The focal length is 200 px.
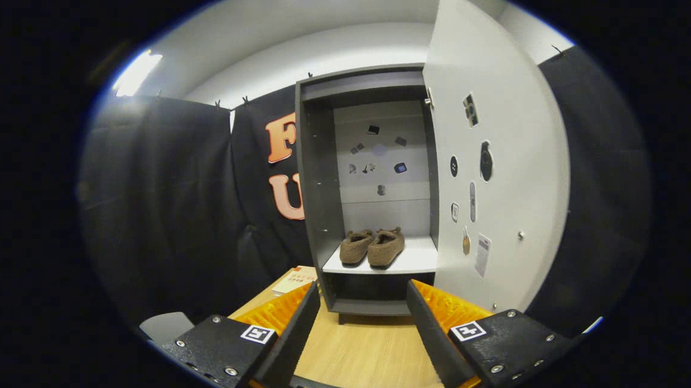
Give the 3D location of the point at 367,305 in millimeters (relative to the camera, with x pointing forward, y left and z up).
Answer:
(520, -61, -400)

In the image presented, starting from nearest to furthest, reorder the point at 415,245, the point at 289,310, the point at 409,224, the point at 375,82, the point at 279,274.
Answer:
the point at 289,310 → the point at 375,82 → the point at 415,245 → the point at 409,224 → the point at 279,274

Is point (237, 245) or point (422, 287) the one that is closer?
point (422, 287)

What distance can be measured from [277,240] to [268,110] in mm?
860

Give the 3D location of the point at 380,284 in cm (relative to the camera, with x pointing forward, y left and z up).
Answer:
(63.6, -12.0, -37.7)

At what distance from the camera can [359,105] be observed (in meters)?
0.705

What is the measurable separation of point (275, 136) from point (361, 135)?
526 mm

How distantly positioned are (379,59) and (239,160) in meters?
1.057

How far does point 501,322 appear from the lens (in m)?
0.051

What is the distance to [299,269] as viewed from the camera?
0.797 m

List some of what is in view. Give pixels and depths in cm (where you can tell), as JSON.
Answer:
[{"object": "wooden tabletop", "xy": [365, 352]}, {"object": "white shelf", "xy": [419, 260], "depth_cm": 49.0}, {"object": "dark grey shoe cabinet", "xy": [318, 177], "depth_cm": 56.9}]

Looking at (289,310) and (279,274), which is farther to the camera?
(279,274)

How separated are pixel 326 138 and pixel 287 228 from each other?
608mm

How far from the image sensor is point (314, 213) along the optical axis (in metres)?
0.523

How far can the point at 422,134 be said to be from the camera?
668 mm

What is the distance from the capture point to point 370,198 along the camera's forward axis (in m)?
0.741

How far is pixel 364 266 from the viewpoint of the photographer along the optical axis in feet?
1.614

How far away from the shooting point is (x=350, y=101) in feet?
1.988
